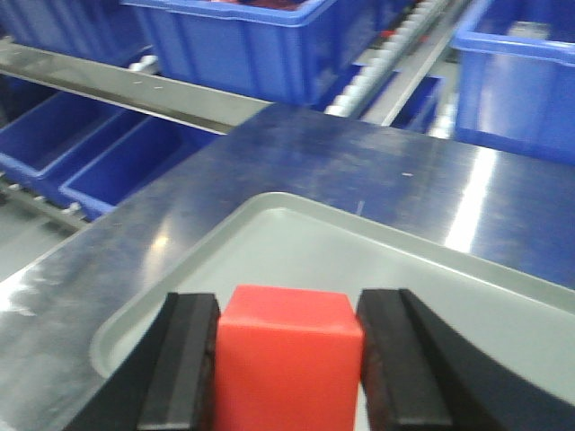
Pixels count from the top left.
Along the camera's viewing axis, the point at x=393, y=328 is 0.096 m out.
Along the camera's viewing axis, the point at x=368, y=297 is 0.107 m out.
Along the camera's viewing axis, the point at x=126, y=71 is 0.847 m out.
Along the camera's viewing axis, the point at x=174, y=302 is 0.108 m out.
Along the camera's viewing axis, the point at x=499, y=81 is 0.529 m out.
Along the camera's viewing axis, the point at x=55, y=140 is 1.475 m out.
